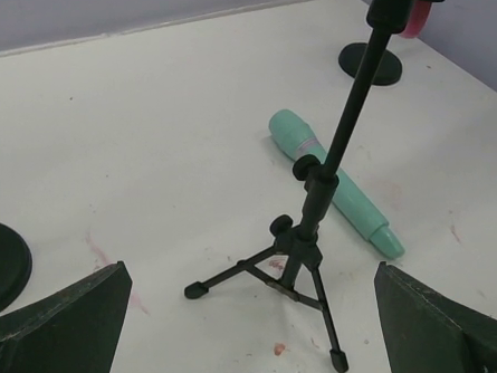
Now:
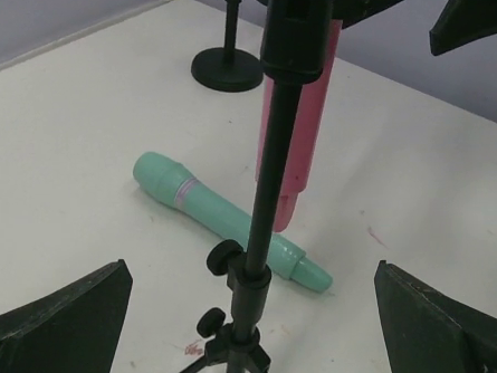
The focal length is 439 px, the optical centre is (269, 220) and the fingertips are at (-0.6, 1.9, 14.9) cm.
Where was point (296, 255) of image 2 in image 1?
[380, 222]
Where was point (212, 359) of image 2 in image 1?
[278, 248]
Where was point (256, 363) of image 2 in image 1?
[311, 257]
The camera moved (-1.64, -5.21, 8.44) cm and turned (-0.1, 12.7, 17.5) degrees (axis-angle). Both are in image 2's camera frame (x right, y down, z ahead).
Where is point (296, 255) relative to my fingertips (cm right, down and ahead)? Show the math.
In image 1: (380, 222)
Lens distortion: small
With the camera's turn undone = (380, 222) rotated by (0.1, -12.7, -17.5) degrees = (277, 203)
Disparity in y = 203 - 255 = -52 px
Pixels from centre = 203 - 220 = -17 px
Depth = (focal length * move down - pixels from centre * move ahead) / disparity = (439 * (-5.21) - (-17) * 8.44) / (-52) = (-2287.19 - (-143.48)) / (-52) = -2143.71 / (-52) = 41.2 cm
Right of the camera = (x - centre x) * depth / focal length = (296 - 269) * 41.2 / 439 = 2.5 cm
Down from the camera = (y - centre y) * depth / focal length = (255 - 220) * 41.2 / 439 = 3.3 cm
From the fingertips = (right, down, depth) - fingertips = (2.5, 3.3, 41.2) - (-0.6, 1.9, 14.9) = (3.1, 1.4, 26.3) cm
Is that point where the fingertips would close? no
